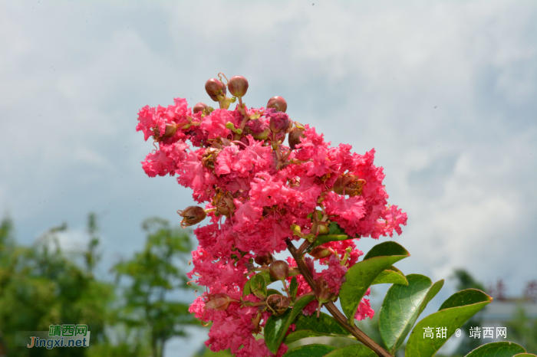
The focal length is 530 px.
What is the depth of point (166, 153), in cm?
21.0
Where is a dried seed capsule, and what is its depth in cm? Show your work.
Position in the image: (349, 185)
Endpoints: (334, 185), (364, 184)
Size in pixels = sqrt((364 - 334)^2 + (185 - 184)^2) = 30 px
Actual size ≈ 1.2 cm
Distance from the camera = focal length * actual size / size in pixels = 530 * 1.2 / 30 = 21.2 cm
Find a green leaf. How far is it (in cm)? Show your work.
Position in the image: (404, 309)
Endpoints: (383, 342), (425, 276)
Size in pixels = sqrt((425 - 383)^2 + (342 - 276)^2) = 78 px
Actual size ≈ 3.2 cm
Distance from the camera = focal length * actual size / size in pixels = 530 * 3.2 / 78 = 21.7 cm
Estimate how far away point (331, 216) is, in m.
0.202
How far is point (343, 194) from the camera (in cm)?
19.8
